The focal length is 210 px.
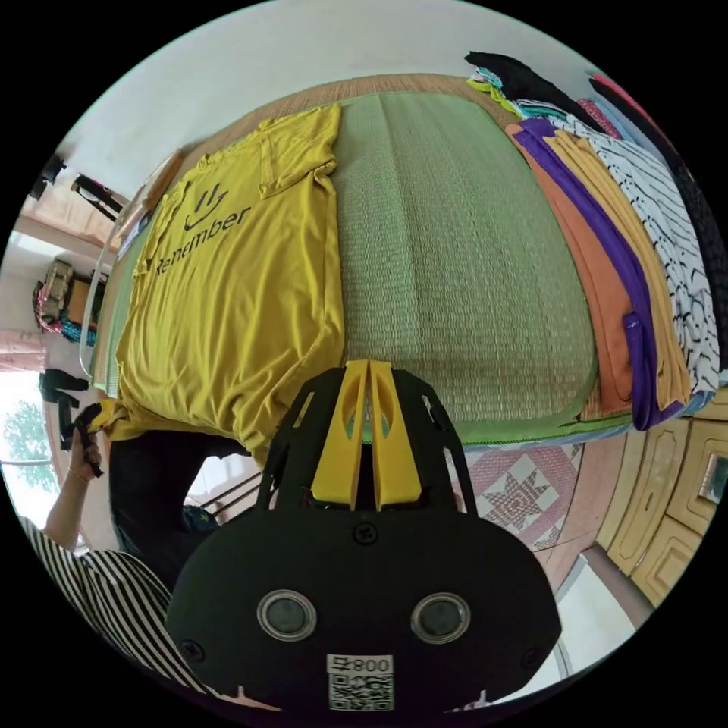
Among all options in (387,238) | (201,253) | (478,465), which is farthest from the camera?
(478,465)

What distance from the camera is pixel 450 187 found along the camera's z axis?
0.202 m

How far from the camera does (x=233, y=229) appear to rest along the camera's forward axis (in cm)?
25.6

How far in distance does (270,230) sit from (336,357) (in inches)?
8.33

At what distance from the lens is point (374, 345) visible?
207 mm

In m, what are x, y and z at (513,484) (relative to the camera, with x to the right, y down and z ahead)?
(0.597, 0.466, 0.669)

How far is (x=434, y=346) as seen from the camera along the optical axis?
19.3 cm

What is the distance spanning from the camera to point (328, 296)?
0.213 m

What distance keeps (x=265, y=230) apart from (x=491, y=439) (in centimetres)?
37.8

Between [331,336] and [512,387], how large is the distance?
18.5 centimetres

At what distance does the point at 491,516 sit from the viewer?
0.681 m

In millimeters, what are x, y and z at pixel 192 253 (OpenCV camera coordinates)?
(-326, -217, 278)

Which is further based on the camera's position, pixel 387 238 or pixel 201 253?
pixel 201 253

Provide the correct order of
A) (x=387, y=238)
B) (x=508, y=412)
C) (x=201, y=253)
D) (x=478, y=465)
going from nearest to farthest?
(x=508, y=412)
(x=387, y=238)
(x=201, y=253)
(x=478, y=465)

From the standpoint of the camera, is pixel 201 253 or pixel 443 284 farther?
pixel 201 253

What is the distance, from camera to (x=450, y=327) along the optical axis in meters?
0.194

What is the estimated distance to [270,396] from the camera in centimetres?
18.0

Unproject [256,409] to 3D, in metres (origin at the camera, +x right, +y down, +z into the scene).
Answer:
(-0.109, 0.038, 0.190)

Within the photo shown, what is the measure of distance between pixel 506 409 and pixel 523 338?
2.90 inches

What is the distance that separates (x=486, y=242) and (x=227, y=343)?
33.0cm

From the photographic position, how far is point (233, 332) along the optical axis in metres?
0.231

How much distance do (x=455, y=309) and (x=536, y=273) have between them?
0.116m

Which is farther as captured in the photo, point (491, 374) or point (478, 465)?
point (478, 465)
